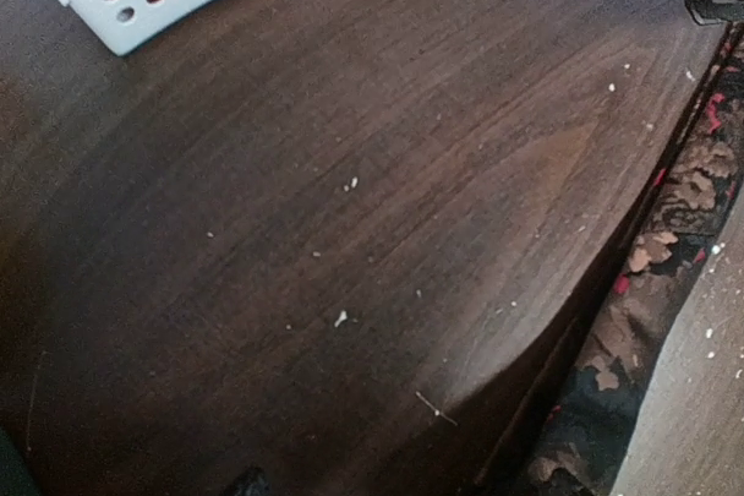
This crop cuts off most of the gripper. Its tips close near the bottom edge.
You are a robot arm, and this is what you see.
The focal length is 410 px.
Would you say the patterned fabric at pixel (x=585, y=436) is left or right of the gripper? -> right
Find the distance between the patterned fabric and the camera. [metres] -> 0.109
